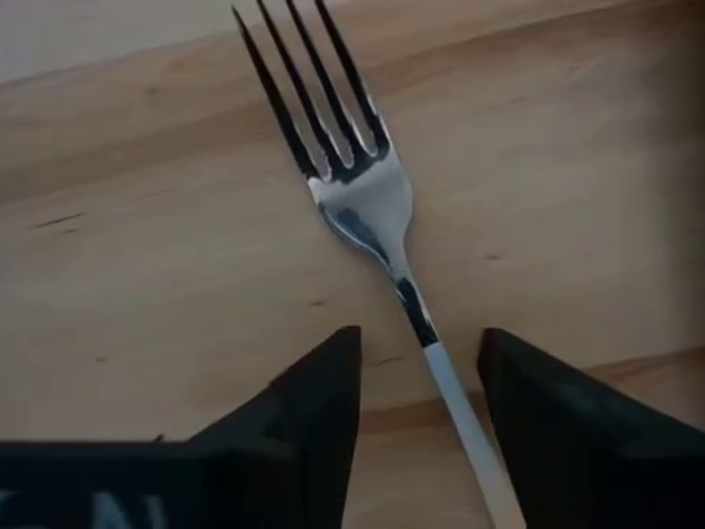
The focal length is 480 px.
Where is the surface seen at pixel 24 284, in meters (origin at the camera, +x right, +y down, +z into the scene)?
(-0.072, 0.004, 0.110)

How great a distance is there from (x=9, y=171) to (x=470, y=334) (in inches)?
4.22

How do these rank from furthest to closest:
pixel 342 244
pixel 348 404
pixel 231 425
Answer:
1. pixel 342 244
2. pixel 348 404
3. pixel 231 425

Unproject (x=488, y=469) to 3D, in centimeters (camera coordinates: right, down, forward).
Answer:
(3.1, 4.7, 10.6)

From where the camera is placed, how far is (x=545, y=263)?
4.02 inches

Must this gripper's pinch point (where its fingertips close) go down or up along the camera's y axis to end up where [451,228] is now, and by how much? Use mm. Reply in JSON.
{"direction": "up", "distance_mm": 28}

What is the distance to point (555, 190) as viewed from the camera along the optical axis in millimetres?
101

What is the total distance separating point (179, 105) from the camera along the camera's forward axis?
0.345 ft

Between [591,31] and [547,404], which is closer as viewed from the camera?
[547,404]

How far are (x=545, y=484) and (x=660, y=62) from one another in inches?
3.55

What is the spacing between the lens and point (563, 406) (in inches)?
2.64

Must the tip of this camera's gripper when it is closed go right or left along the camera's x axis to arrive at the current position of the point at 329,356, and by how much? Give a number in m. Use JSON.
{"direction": "left", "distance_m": 0.022}

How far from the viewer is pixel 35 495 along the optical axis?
0.116ft

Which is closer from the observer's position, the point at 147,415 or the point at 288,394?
the point at 288,394

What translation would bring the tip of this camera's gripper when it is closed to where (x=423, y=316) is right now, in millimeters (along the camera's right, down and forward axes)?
(-2, -9, -4)

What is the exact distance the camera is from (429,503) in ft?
0.35

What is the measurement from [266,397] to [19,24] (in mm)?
98

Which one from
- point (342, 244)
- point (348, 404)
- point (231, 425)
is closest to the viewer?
point (231, 425)

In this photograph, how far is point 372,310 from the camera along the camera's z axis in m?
0.10

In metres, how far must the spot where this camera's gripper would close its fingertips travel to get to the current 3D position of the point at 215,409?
0.05

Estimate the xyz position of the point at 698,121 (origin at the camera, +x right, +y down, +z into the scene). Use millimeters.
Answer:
(76, -31, 98)

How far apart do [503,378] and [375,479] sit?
0.131ft

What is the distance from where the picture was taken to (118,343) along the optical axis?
0.358 ft

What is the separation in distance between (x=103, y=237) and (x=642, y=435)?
108 millimetres

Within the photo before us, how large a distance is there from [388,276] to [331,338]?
1.9 cm

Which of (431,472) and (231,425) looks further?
(431,472)

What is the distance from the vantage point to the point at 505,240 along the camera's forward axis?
0.10 metres
